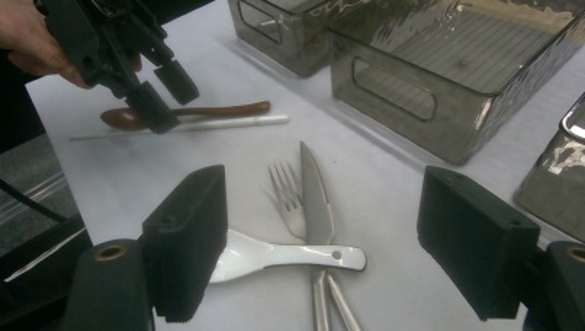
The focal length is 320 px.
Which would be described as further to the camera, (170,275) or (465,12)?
(465,12)

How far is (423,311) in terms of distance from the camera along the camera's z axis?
0.197 m

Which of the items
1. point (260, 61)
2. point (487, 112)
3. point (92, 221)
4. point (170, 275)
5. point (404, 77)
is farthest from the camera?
point (260, 61)

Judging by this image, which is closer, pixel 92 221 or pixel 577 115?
pixel 577 115

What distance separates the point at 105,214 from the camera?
28.0 cm

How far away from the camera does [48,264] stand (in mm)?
318

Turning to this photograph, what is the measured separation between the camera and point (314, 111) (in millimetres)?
327

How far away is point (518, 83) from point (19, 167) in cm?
169.6

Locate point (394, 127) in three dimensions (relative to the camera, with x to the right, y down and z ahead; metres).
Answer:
(0.093, -0.035, 0.287)

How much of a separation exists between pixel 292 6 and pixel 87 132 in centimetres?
32.7

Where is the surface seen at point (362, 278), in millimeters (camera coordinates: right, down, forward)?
(48, 77, 215)

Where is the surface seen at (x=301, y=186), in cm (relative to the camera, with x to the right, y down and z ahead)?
(0.8, 1.8, 26.9)

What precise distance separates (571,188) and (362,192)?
0.132 metres

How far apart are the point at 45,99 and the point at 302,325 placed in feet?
1.411

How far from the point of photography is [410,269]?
214 millimetres

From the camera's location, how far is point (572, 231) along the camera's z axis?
0.679ft

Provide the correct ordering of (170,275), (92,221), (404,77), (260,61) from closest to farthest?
(170,275) < (404,77) < (92,221) < (260,61)

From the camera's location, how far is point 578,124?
18.6cm

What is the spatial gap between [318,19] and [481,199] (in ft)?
0.947

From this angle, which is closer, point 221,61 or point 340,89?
point 340,89

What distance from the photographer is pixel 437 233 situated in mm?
90

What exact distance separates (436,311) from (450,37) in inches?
12.50

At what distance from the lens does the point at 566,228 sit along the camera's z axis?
208mm
